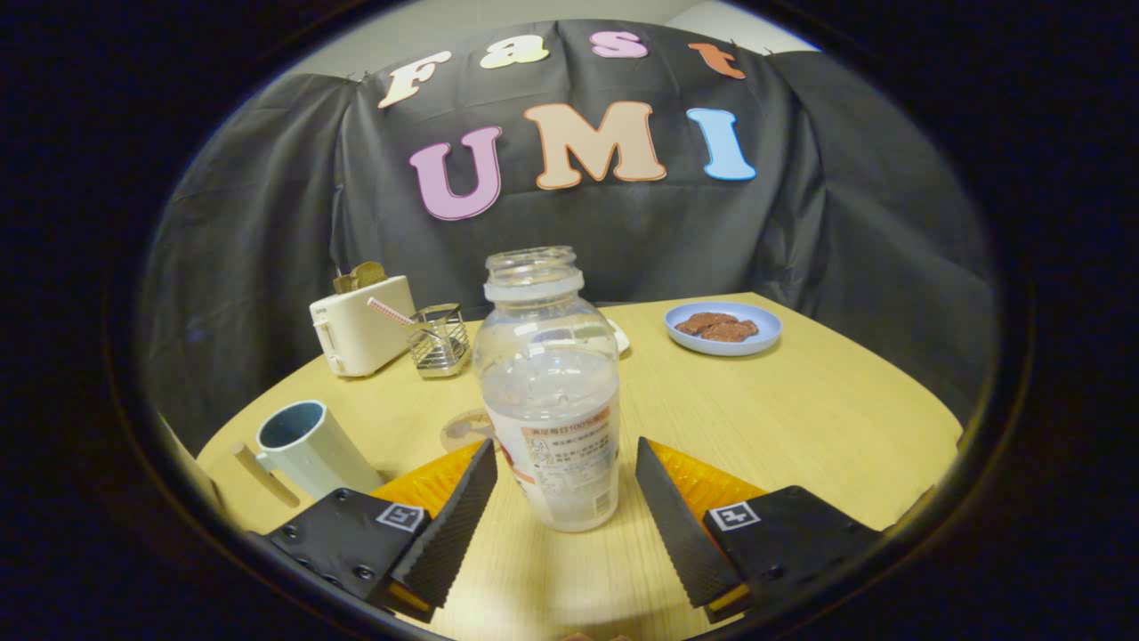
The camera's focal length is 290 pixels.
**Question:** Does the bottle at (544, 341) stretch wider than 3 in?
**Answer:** no

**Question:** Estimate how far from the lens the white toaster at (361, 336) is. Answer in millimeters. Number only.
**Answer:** 394

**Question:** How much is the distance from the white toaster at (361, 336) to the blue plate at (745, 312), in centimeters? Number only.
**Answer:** 65

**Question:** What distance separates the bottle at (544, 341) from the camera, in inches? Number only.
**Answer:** 4

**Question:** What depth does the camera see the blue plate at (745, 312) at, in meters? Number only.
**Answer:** 0.44

